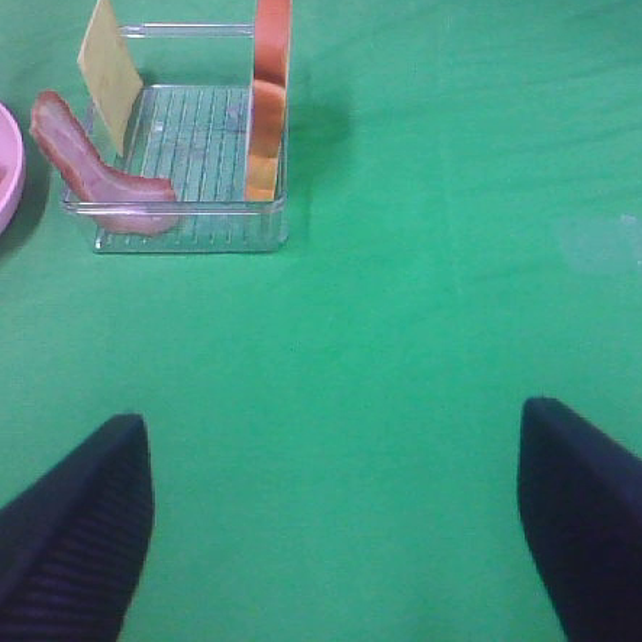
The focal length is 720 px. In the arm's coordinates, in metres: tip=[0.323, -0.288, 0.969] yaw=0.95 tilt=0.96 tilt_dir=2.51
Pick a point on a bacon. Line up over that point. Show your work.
Bacon: at (55, 128)
Going straight down, the gripper lands: below the picture
Error right in the picture ≈ -0.145 m
Error up in the picture ≈ 0.265 m
Picture right, in the arm's axes = (cos(yaw), sin(yaw)) = (cos(0.95), sin(0.95)) = (0.582, 0.813)
Picture up, in the arm's axes = (-sin(yaw), cos(yaw)) = (-0.813, 0.582)
Move = error right × picture right + error up × picture up = -0.145 × (0.582, 0.813) + 0.265 × (-0.813, 0.582) = (-0.300, 0.036) m
New position = tip + move = (0.323, -0.288) + (-0.300, 0.036) = (0.023, -0.252) m
Length of the move = √((-0.300)² + 0.036²) = 0.302 m
Lined up before the move (within 0.02 m)? 0.302 ≥ 0.02, so no
